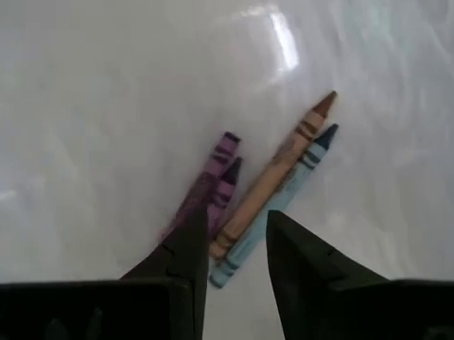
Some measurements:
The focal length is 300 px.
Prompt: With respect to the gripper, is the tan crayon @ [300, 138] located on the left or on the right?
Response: right

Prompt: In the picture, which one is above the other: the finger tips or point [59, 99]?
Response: point [59, 99]

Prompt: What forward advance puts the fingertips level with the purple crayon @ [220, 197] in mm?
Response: 26 millimetres

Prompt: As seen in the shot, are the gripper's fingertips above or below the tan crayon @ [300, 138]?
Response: below

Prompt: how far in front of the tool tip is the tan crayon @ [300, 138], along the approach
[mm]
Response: 32 millimetres

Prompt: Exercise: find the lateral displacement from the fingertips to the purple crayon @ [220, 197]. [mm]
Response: left: 6 millimetres

